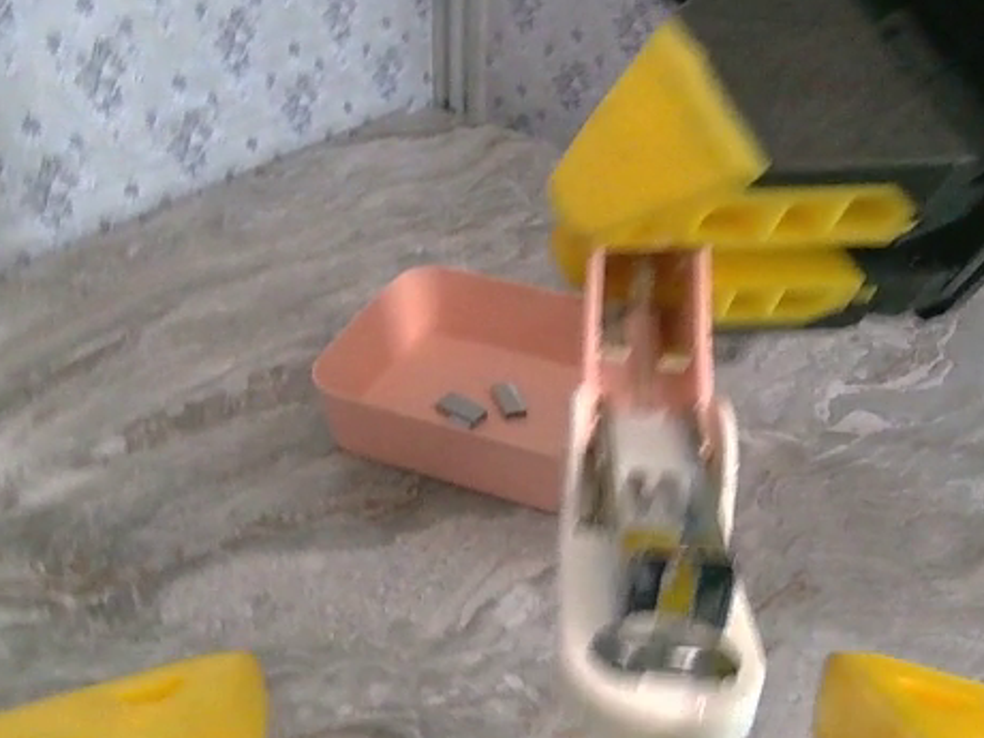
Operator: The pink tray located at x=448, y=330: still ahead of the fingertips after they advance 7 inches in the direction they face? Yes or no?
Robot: Yes.
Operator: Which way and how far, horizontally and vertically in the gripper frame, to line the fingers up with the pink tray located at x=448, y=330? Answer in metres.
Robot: left by 0.055, down by 0.118
